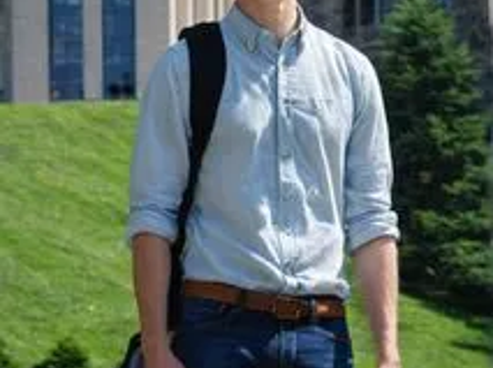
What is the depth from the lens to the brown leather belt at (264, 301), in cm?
362.3
